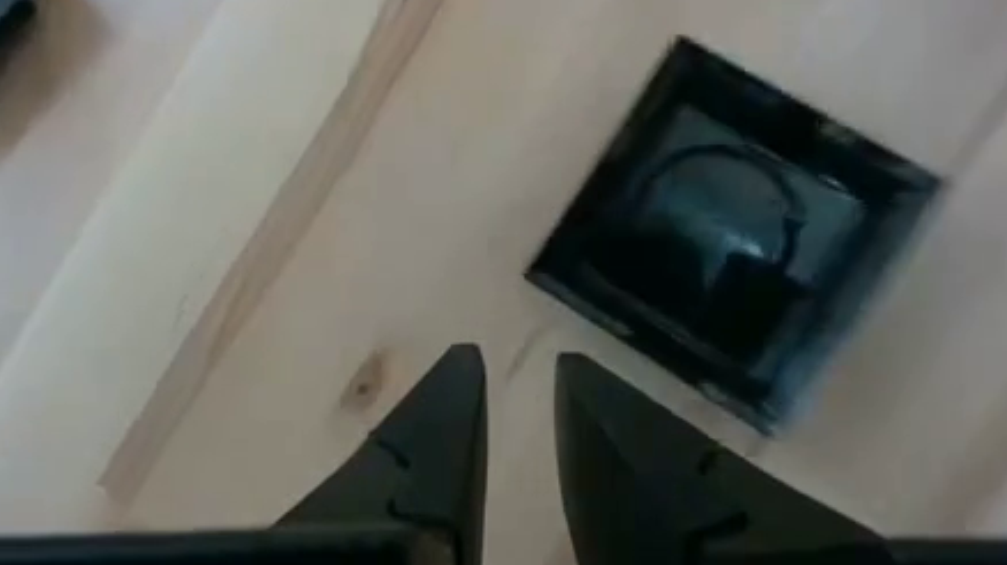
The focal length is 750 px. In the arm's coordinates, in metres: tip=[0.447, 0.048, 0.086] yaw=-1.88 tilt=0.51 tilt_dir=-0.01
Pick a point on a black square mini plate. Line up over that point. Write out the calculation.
Black square mini plate: at (734, 230)
Going straight down, the gripper lands at: (549, 372)
Error right in the picture ≈ 0.042 m
Error up in the picture ≈ 0.031 m
Picture right, in the arm's axes = (cos(yaw), sin(yaw)) = (cos(-1.88), sin(-1.88)) = (-0.304, -0.953)
Picture up, in the arm's axes = (-sin(yaw), cos(yaw)) = (0.953, -0.304)
Move = error right × picture right + error up × picture up = 0.042 × (-0.304, -0.953) + 0.031 × (0.953, -0.304) = (0.017, -0.049) m
Target = tip + move = (0.447, 0.048) + (0.017, -0.049) = (0.464, -0.001) m
Distance to move = √(0.017² + (-0.049)²) = 0.052 m
Lined up before moving (within 0.02 m)? 0.052 ≥ 0.02, so no
